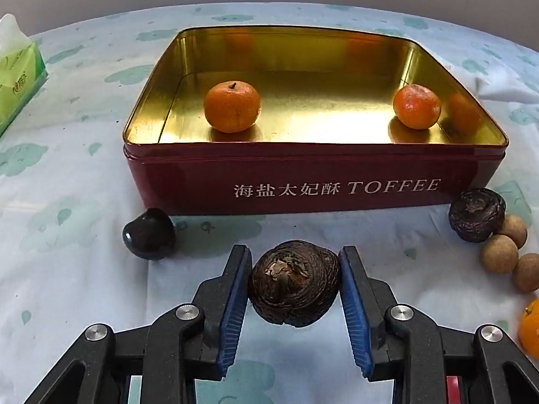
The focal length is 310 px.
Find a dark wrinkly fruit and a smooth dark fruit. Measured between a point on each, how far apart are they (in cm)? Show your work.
Dark wrinkly fruit: at (294, 289), depth: about 10.2 cm
Smooth dark fruit: at (149, 236), depth: about 13.7 cm
Difference across the image: about 7.1 cm
Depth difference = 13.7 - 10.2 = 3.5 cm
Total distance = sqrt(difference across the image^2 + depth difference^2) = sqrt(7.1^2 + 3.5^2) = 7.9 cm
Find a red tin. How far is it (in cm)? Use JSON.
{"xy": [317, 180], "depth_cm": 16.0}
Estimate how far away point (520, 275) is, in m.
0.14
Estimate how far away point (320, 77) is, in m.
0.30
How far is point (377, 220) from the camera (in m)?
0.18
